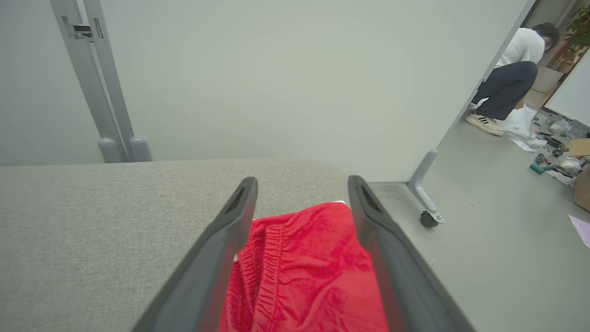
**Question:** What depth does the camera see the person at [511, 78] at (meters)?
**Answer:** approximately 1.241 m

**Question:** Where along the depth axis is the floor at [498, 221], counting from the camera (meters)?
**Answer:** approximately 0.909 m

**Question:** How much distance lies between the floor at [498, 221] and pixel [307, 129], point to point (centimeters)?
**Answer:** approximately 90.1 cm

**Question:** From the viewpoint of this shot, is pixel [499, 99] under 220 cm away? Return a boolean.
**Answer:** true

